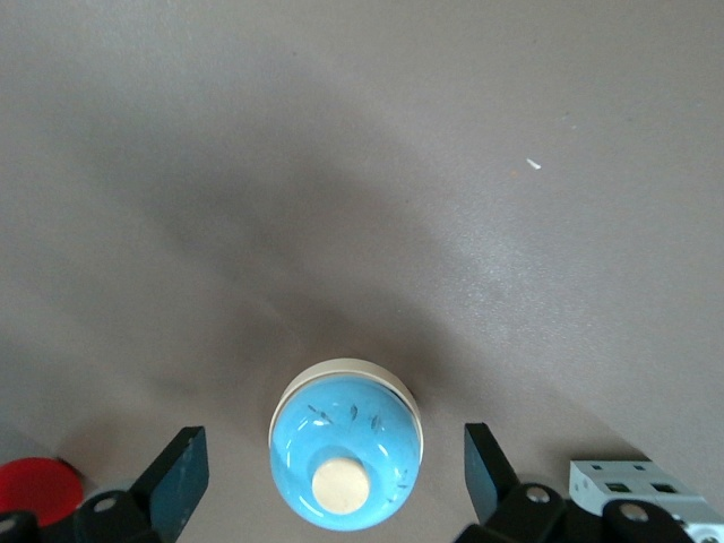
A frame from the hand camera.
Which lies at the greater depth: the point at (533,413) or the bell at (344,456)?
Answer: The point at (533,413), I'd say.
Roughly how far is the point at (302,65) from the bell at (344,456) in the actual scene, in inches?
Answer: It comes to 5.8 in.
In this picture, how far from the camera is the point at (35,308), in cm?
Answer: I'd estimate 18.7 cm.
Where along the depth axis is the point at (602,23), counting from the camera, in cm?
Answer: That's 16.6 cm.
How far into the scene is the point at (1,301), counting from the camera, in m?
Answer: The depth is 0.187 m.
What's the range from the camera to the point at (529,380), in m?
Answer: 0.184 m from the camera.
